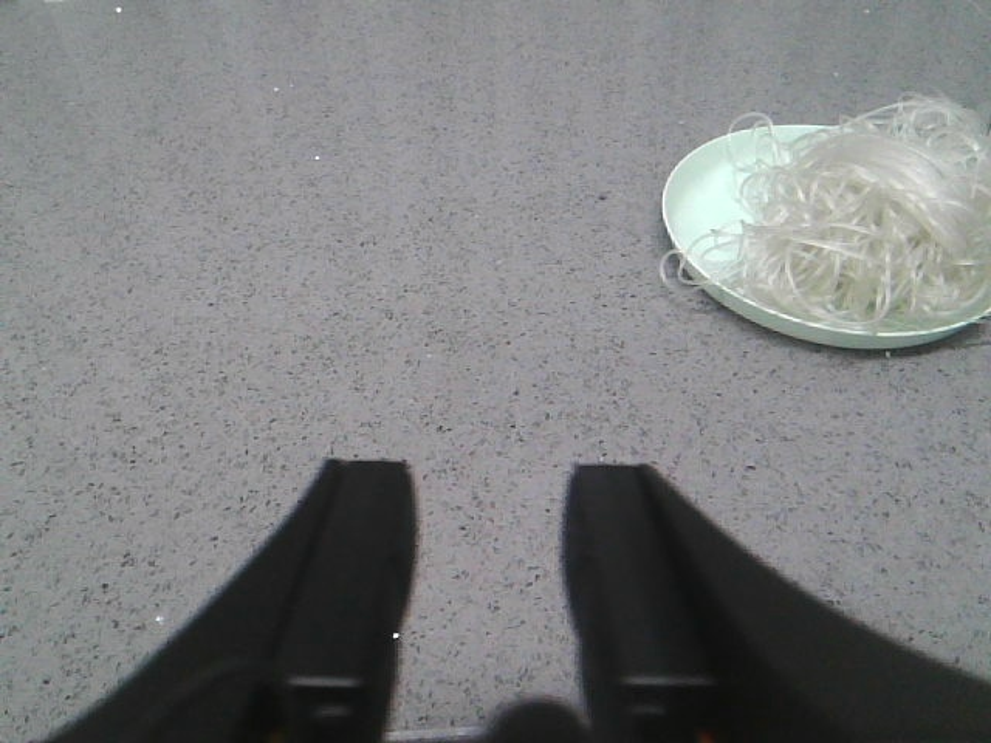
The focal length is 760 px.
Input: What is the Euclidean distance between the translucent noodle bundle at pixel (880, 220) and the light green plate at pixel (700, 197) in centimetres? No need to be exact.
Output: 11 centimetres
